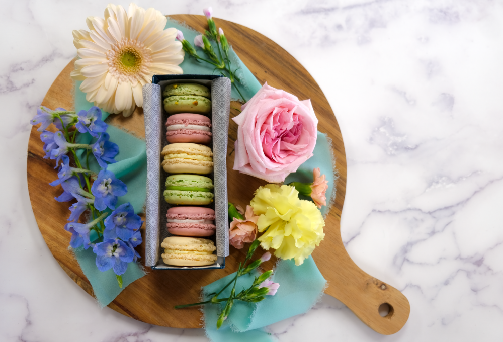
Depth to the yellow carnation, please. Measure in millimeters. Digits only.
354
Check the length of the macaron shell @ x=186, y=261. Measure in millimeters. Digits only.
45
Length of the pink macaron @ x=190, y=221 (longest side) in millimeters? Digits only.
41
